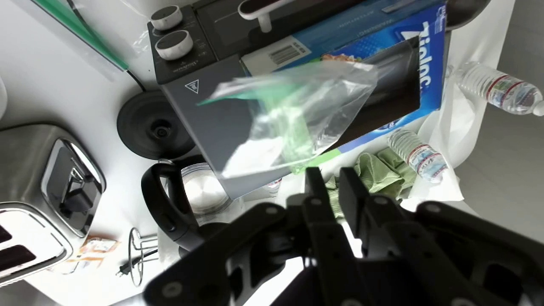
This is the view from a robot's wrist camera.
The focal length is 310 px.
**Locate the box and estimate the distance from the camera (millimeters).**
[431, 72], 337 mm

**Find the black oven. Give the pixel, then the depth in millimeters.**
[208, 115], 374 mm

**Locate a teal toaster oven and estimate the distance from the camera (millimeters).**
This photo doesn't show any teal toaster oven.

